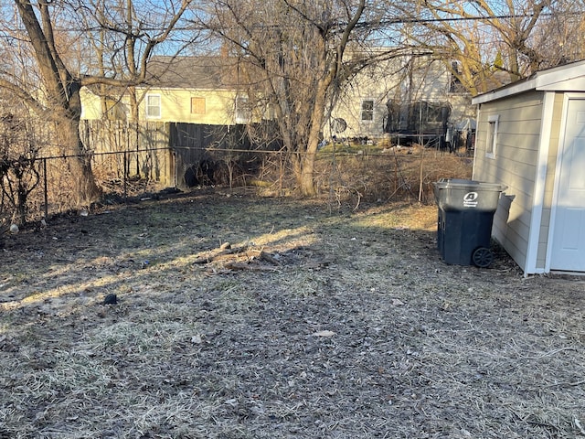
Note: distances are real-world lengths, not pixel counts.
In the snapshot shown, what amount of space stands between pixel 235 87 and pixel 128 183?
167 inches

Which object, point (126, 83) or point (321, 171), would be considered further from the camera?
point (321, 171)

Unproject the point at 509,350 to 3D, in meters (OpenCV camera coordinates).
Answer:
(1.81, 1.09, 3.94)

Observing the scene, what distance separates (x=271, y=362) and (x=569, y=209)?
436cm

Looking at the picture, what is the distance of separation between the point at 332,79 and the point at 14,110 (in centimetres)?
686

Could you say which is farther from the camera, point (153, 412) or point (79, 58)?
point (79, 58)

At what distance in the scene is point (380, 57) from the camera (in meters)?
12.7

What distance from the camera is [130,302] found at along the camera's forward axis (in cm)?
488

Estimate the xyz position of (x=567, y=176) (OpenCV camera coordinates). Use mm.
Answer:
(3360, -531, 5777)

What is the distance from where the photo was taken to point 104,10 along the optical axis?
9.54 meters

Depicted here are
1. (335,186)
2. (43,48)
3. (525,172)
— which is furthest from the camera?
(335,186)

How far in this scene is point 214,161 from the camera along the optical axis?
14.0 m

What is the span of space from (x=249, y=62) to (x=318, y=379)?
10056 mm

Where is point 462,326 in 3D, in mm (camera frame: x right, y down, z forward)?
(1600, 1005, 4457)

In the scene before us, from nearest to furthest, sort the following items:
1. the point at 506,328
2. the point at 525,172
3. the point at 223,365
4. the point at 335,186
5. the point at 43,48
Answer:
1. the point at 223,365
2. the point at 506,328
3. the point at 525,172
4. the point at 43,48
5. the point at 335,186

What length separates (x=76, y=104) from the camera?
381 inches

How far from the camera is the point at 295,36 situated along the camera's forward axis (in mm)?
11227

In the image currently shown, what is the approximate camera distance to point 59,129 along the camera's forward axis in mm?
9312

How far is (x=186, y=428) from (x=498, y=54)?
1480 cm

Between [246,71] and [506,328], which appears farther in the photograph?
[246,71]

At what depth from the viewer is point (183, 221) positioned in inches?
356

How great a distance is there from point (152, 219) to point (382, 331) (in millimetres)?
6132

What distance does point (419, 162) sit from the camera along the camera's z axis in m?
13.9
